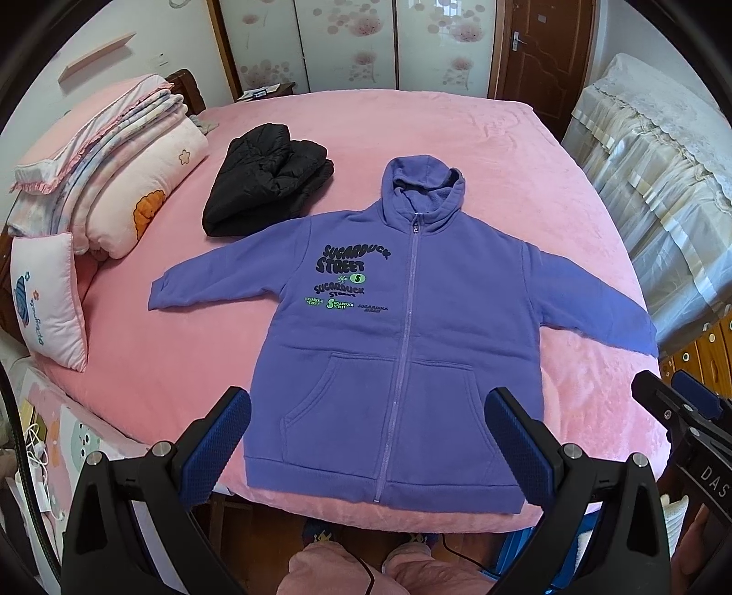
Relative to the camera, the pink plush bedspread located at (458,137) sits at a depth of 82.2 cm.
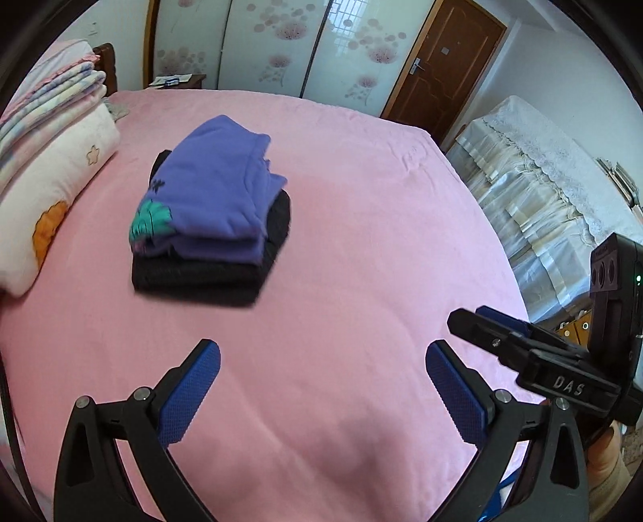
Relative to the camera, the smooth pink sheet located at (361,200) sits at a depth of 73.7 cm.
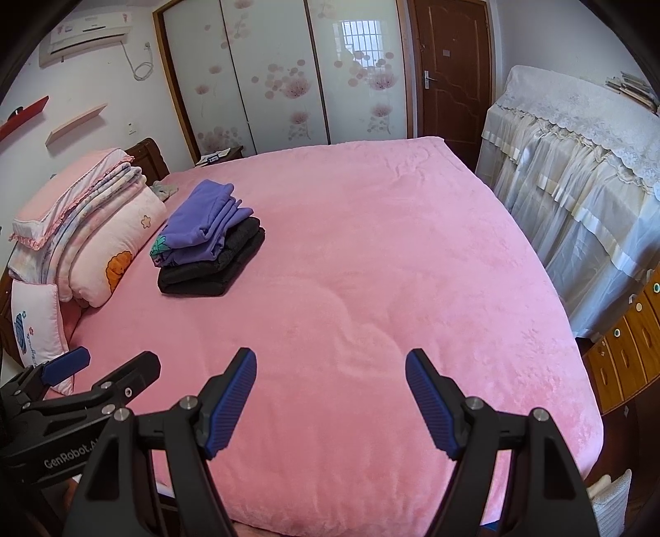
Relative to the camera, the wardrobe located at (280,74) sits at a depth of 152.0 cm.
